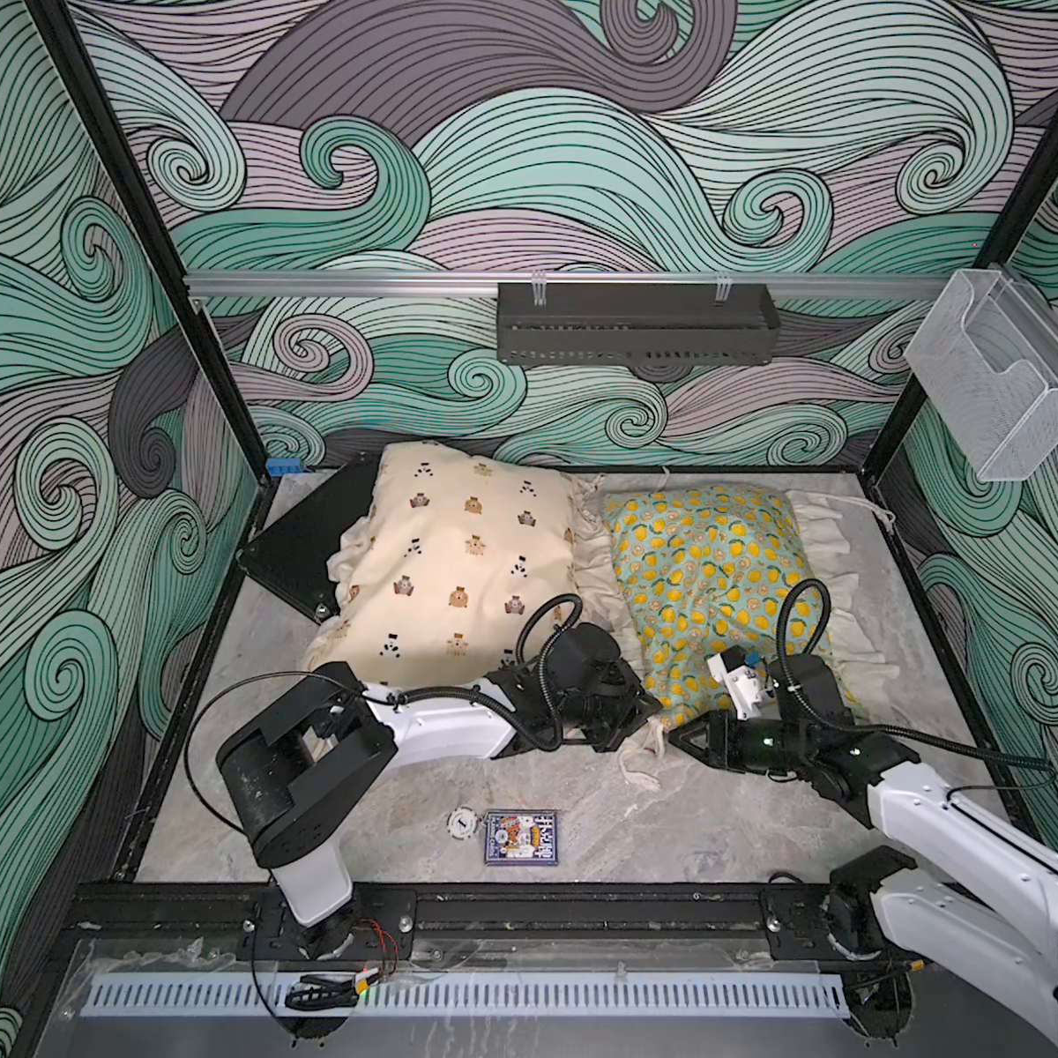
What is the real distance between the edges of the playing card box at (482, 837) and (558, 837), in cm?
9.5
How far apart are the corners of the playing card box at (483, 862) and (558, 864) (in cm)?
9.2
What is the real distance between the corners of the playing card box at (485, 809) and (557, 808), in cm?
9.2
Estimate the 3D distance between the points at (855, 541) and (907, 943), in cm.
67.0
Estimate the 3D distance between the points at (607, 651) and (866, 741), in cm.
26.9
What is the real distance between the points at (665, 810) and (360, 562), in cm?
54.2
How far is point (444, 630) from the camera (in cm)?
90.9
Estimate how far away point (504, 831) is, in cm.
80.1
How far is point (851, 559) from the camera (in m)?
1.094
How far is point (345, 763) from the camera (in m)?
0.456
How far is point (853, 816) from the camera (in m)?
0.616
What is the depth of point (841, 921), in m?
0.668
